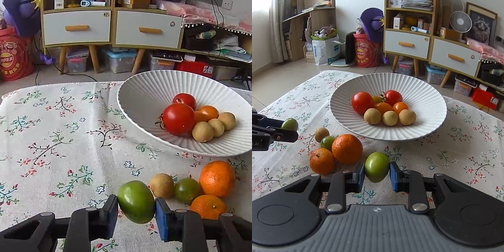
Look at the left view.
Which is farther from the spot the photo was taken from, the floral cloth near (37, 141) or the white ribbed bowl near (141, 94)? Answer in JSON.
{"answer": "white ribbed bowl"}
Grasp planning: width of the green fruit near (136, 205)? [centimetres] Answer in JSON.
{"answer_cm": 2.4}
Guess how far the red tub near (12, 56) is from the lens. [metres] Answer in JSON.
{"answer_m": 0.941}
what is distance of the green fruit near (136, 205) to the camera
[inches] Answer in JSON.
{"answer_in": 5.4}
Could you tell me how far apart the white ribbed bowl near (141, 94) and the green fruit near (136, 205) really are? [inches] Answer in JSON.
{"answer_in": 7.9}
